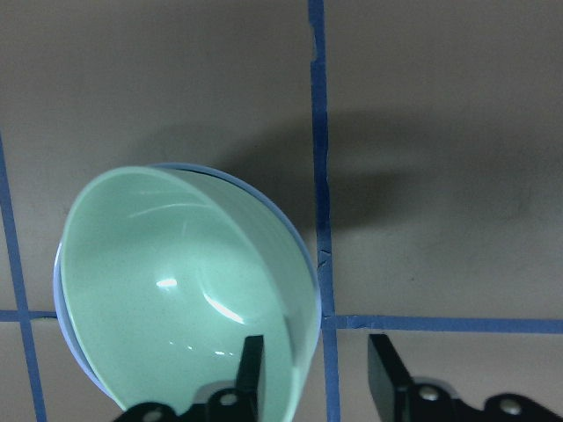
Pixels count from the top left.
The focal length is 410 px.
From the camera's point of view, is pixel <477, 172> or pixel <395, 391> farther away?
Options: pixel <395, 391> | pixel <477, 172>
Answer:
pixel <477, 172>
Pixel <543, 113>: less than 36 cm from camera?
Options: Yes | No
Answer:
Yes
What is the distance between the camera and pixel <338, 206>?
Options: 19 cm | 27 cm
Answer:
27 cm
